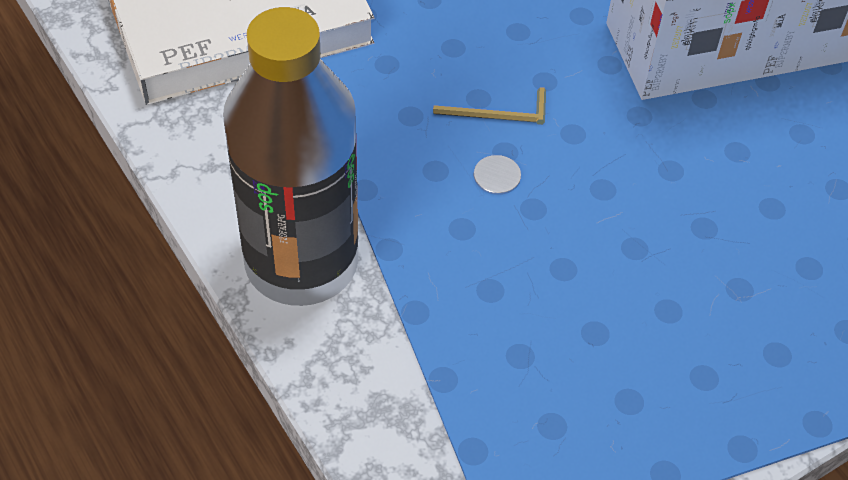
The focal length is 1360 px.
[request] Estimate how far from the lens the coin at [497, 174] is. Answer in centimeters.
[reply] 72.0 cm
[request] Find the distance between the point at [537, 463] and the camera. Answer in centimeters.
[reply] 62.8 cm
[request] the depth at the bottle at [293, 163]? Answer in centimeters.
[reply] 58.2 cm
